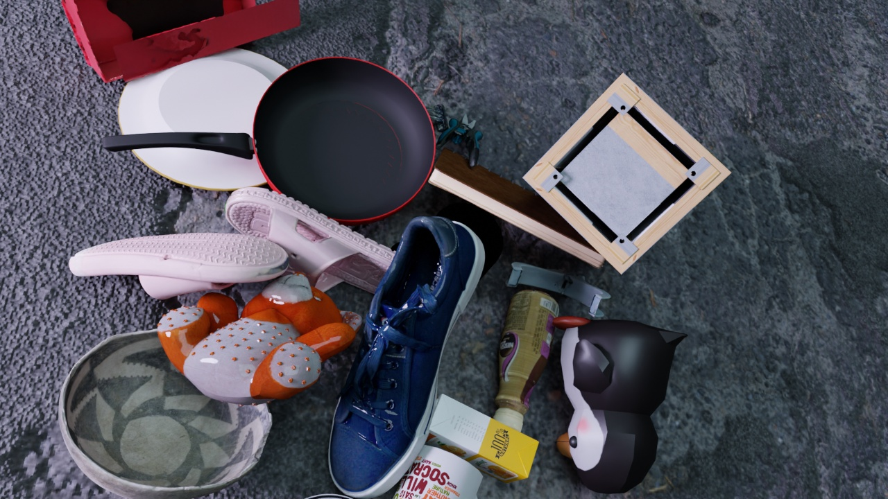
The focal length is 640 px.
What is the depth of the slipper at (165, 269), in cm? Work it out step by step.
Edge pixels: (71, 272), (288, 255)
Real size across the view: about 21.6 cm
Size in the image = sqrt((288 - 71)^2 + (272 - 255)^2) = 218 px
Depth = focal length * real size / size in the image = 640 * 21.6 / 218 = 63.4 cm
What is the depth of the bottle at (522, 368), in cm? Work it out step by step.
Edge pixels: (539, 290), (507, 426)
Real size across the view: about 16.1 cm
Size in the image = sqrt((539 - 507)^2 + (426 - 290)^2) = 140 px
Depth = focal length * real size / size in the image = 640 * 16.1 / 140 = 73.6 cm
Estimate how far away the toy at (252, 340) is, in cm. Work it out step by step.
Edge pixels: (171, 363), (360, 318)
Real size across the view: about 18.8 cm
Size in the image = sqrt((360 - 171)^2 + (363 - 318)^2) = 194 px
Depth = focal length * real size / size in the image = 640 * 18.8 / 194 = 62.0 cm
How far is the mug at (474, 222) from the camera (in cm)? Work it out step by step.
Edge pixels: (451, 202), (496, 262)
Real size across the view: about 8.7 cm
Size in the image = sqrt((496 - 451)^2 + (262 - 202)^2) = 75 px
Depth = focal length * real size / size in the image = 640 * 8.7 / 75 = 74.2 cm
